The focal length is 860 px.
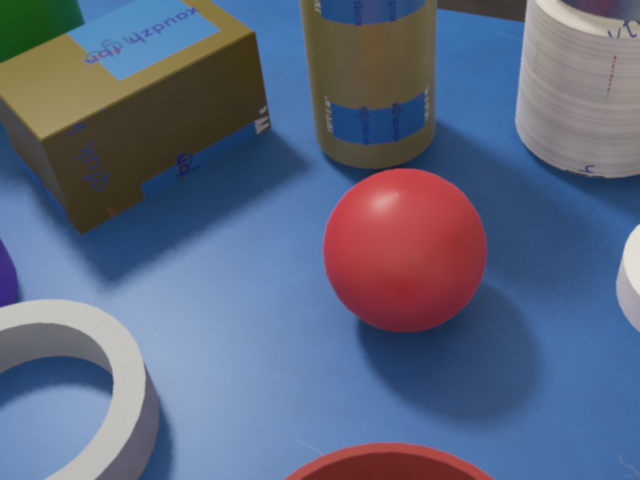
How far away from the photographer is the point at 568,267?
38.4cm

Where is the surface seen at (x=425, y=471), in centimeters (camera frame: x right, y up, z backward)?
(2.9, -6.4, -24.0)

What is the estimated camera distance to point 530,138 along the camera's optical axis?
0.424 metres

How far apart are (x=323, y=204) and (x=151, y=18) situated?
12.9cm

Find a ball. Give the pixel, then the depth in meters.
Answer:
(404,250), 0.321 meters

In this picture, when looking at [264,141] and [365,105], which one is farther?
[264,141]

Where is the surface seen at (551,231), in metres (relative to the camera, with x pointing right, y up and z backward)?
(0.107, 0.004, -0.399)

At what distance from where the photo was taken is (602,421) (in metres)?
0.331

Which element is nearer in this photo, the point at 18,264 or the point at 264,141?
the point at 18,264

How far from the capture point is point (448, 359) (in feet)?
1.170

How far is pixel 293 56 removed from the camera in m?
0.509

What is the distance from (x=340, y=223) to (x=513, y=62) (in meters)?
0.204

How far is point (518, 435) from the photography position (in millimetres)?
330

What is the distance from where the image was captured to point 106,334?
0.350 m

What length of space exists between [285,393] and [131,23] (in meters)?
0.207

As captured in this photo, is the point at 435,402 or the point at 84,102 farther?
the point at 84,102

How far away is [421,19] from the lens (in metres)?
0.377

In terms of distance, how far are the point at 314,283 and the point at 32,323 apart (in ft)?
0.401
